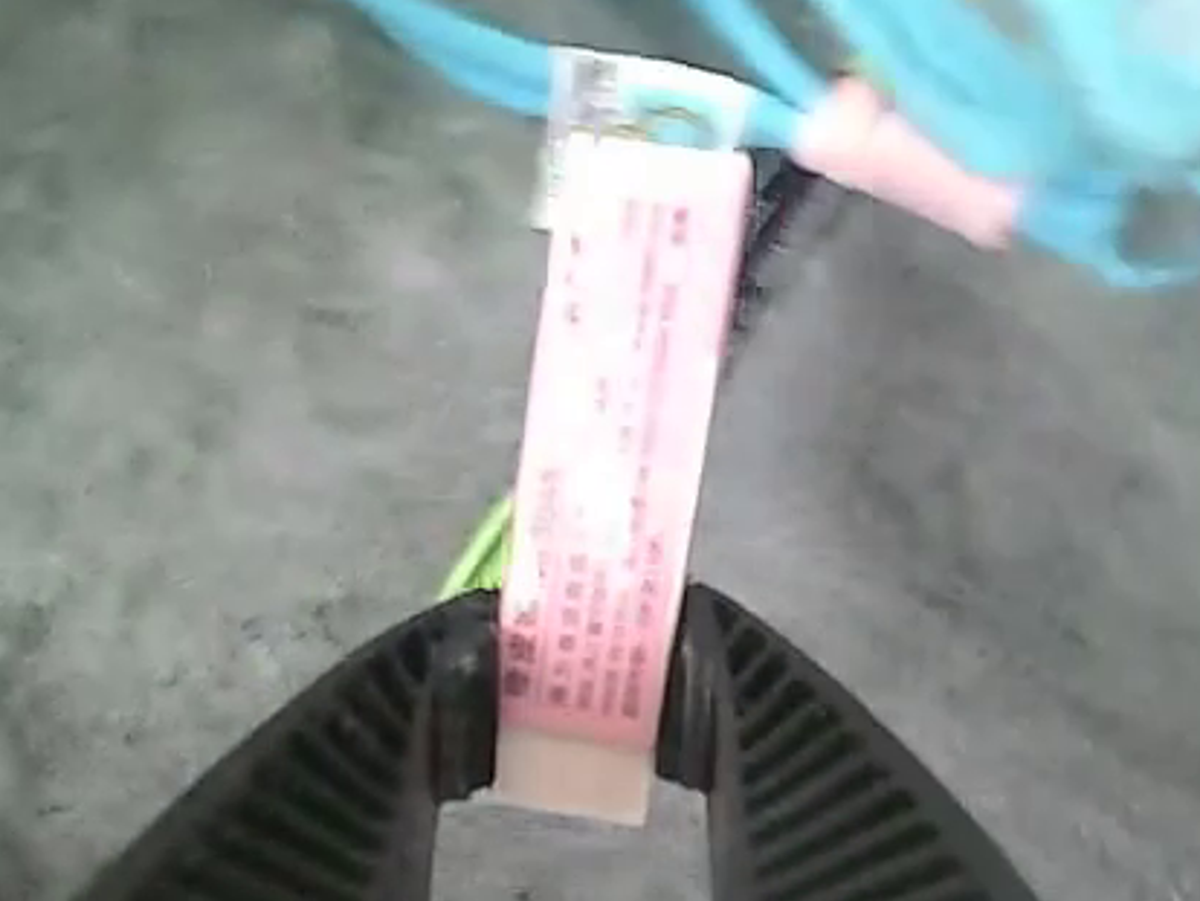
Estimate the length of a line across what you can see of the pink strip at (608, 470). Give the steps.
Physical span: about 5.4 cm
Endpoints: (564, 735), (662, 146)
Span in the image = sqrt((662 - 564)^2 + (735 - 146)^2) = 597 px
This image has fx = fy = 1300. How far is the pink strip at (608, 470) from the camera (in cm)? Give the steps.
Distance = focal length * physical span / span in the image = 1300 * 5.4 / 597 = 11.8 cm
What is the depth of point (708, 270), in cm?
11.4
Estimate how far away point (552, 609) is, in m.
0.120
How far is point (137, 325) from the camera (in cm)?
20.2
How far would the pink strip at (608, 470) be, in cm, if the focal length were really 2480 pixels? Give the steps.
Distance = focal length * physical span / span in the image = 2480 * 5.4 / 597 = 22.4 cm
